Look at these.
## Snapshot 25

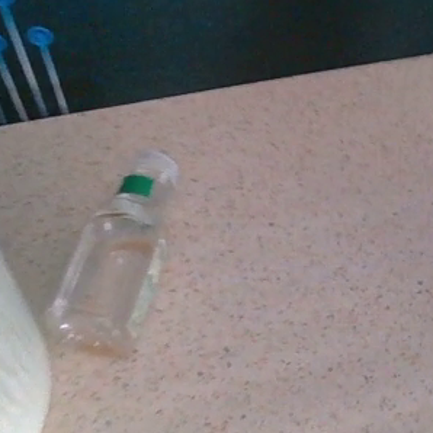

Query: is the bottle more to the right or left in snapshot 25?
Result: left
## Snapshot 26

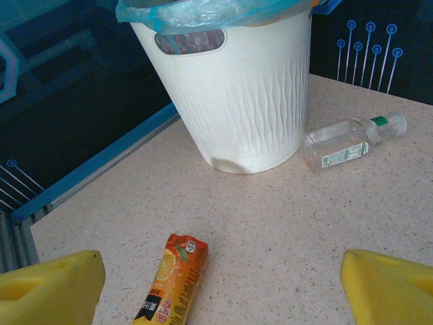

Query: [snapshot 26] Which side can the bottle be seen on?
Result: right
